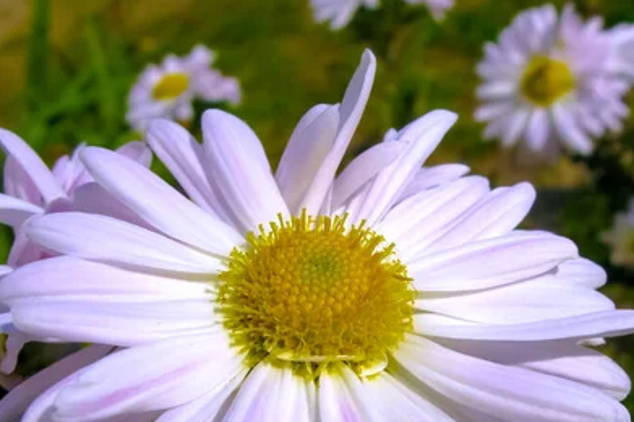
**Question:** In this picture, how far from the camera is the pink-tinged petal at (544, 327)? (Unit: cm) Just the number.
**Answer:** 11.9

**Question:** Kindly provide the distance between the spot at (192, 396) and the daisy flower head at (313, 359). (Unit: cm) Just the number.
**Answer:** 1.4

**Question:** depth from camera for the yellow disc floret at (317, 296)
(Unit: cm) Just the number.
**Answer:** 12.9

**Question:** Please tell me the depth of the spot at (98, 231) as seen from the camera. (Unit: cm) Just the number.
**Answer:** 11.9

**Question:** Camera-to-daisy flower head at (313, 359) range? (Unit: cm) Just the number.
**Answer:** 12.6

**Question:** How far does the camera sit from the spot at (192, 396)? (Unit: cm) Just the number.
**Answer:** 11.9

**Question:** Range to the spot at (501, 273)? (Unit: cm) Just the number.
**Answer:** 12.6

